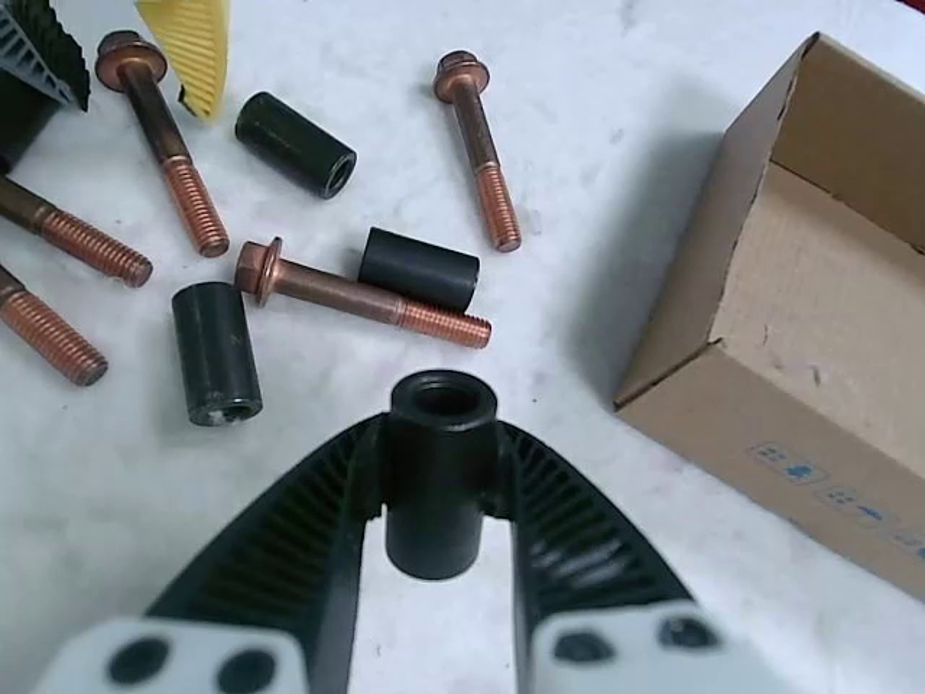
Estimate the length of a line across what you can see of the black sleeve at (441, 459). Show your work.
Actual span: about 4.2 cm
Edges: (441, 370), (441, 580)
Span in pixels = 580 - 370 = 210 px
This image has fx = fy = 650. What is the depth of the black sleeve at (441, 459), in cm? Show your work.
Distance from the camera = focal length * actual span / span in pixels = 650 * 4.2 / 210 = 13.0 cm
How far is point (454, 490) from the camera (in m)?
0.118
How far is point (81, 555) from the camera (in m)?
0.145
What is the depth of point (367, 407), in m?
0.177
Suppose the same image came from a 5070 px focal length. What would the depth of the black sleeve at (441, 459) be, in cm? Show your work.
Distance from the camera = focal length * actual span / span in pixels = 5070 * 4.2 / 210 = 101.4 cm
